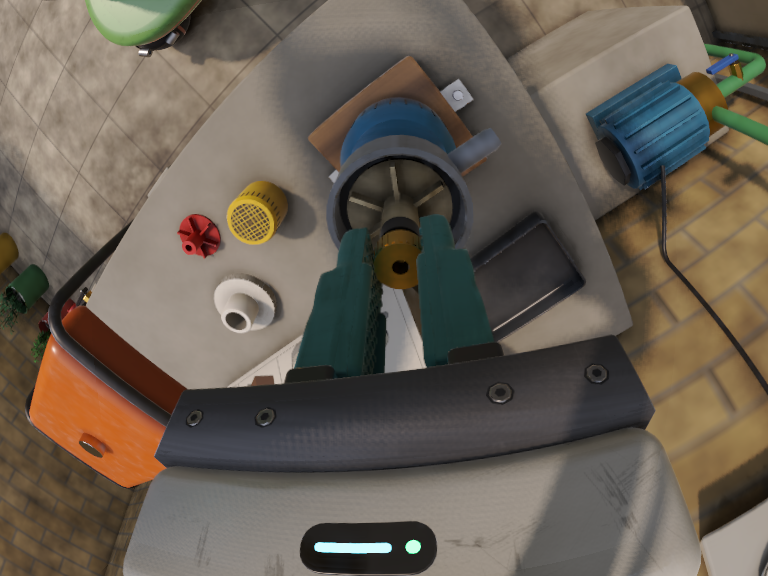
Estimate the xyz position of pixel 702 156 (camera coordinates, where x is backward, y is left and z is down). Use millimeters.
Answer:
(-551, -673, -278)

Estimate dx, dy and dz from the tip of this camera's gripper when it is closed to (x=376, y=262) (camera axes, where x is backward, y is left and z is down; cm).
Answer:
(1.0, 1.0, 0.5)

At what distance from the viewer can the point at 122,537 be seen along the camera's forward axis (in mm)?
1150

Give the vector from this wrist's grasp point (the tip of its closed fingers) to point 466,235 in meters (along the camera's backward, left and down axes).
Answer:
(-0.030, -0.035, -0.011)

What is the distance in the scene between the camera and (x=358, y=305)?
106 mm

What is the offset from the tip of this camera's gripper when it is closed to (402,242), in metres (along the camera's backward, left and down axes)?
(0.014, 0.000, -0.002)

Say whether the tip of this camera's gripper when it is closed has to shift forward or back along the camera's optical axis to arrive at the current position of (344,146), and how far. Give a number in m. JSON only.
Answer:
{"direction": "forward", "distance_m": 0.093}

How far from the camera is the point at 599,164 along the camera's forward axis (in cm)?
60.1

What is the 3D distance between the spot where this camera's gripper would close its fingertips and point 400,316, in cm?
24.0

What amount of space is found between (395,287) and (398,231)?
22 mm

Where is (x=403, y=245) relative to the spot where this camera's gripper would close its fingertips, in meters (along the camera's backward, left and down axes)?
(0.015, -0.001, -0.001)

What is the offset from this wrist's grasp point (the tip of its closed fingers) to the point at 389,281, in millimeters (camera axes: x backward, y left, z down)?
(5, 4, 12)

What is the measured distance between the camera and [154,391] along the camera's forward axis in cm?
59.2

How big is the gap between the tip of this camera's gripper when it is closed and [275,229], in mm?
221

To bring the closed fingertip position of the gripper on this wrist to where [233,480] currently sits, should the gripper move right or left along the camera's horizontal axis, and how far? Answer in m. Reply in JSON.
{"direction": "left", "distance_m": 0.032}

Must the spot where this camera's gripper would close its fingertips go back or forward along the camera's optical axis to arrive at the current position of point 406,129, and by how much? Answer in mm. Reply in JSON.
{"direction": "forward", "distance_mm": 78}

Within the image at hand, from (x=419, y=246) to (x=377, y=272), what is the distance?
0.063ft

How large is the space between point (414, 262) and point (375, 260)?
0.59 inches

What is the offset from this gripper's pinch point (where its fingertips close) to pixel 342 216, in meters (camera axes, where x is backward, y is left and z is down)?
(-0.043, 0.029, -0.023)

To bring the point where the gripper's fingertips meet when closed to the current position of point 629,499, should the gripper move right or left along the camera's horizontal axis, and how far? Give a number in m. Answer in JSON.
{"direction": "right", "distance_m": 0.027}
